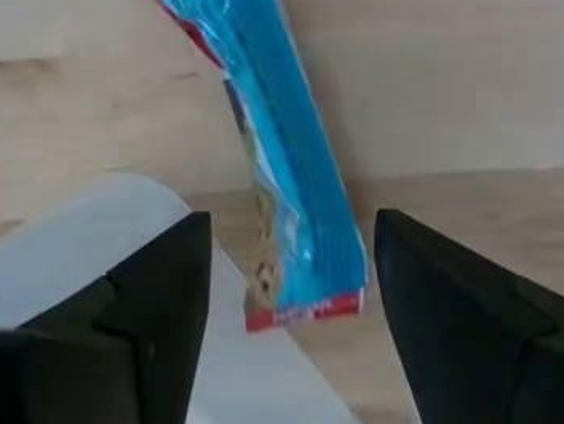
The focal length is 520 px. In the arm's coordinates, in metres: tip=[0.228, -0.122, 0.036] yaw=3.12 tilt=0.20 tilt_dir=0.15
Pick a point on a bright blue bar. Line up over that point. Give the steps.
Bright blue bar: pixel (245, 116)
Where the gripper would land: (311, 177)
Offset right in the picture ~ -0.017 m
Offset up in the picture ~ 0.016 m
Picture right, in the arm's axes = (cos(yaw), sin(yaw)) = (cos(3.12), sin(3.12)) = (-1.000, 0.022)
Picture up, in the arm's axes = (-sin(yaw), cos(yaw)) = (-0.022, -1.000)
Move = offset right * picture right + offset up * picture up = -0.017 * (-1.000, 0.022) + 0.016 * (-0.022, -1.000) = (0.017, -0.016) m
Target = tip + move = (0.228, -0.122) + (0.017, -0.016) = (0.245, -0.138) m
Length of the move = sqrt(0.017**2 + (-0.016)**2) = 0.023 m
Lined up to begin with (within 0.02 m)? 0.023 >= 0.02, so no
